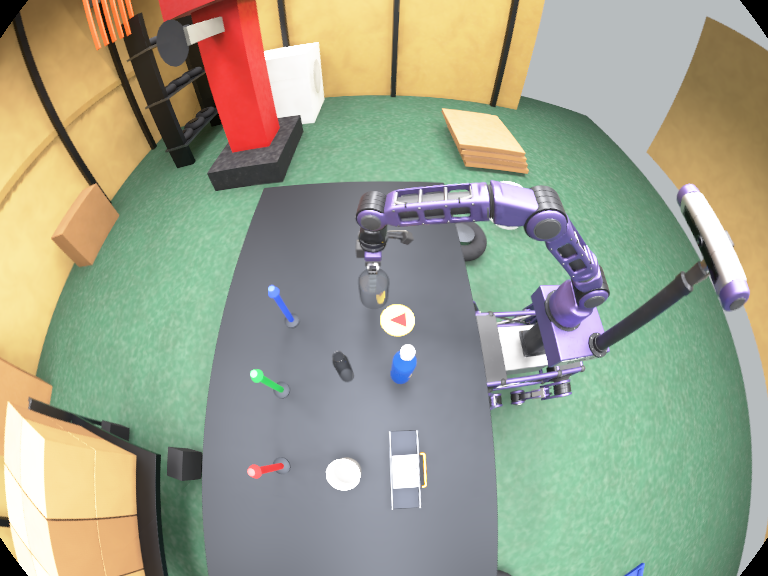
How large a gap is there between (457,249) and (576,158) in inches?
145.86

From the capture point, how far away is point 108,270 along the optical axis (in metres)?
1.91

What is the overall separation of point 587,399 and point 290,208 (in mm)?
2128

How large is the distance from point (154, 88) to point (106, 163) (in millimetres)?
1712

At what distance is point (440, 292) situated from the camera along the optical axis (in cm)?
89.2

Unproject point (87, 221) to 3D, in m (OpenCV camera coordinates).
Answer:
(-3.470, -0.778, 1.806)

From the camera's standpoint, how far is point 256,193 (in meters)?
2.38

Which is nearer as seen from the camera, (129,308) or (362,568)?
(362,568)

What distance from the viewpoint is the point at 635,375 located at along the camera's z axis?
147.4 centimetres

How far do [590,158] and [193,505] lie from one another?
590.8cm

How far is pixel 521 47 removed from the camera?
9.032ft

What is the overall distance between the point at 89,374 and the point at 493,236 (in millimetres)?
3789

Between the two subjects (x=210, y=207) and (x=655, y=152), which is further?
(x=655, y=152)

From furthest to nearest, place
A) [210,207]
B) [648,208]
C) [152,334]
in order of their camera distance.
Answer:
[648,208], [210,207], [152,334]

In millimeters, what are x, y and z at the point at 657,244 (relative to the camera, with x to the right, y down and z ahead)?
(3487, -555, 2250)

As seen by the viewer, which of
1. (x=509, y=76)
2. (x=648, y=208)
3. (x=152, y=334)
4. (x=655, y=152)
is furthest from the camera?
(x=655, y=152)

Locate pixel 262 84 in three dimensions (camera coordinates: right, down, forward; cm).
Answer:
(-117.1, -196.1, 197.1)

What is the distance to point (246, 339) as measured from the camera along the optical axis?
791 millimetres

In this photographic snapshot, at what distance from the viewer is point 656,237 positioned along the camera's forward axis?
7.602ft

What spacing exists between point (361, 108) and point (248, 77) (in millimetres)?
2017

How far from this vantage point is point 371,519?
21.21 inches

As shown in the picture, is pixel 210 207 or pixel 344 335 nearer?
pixel 344 335

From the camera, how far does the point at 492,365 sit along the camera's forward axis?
1023 mm
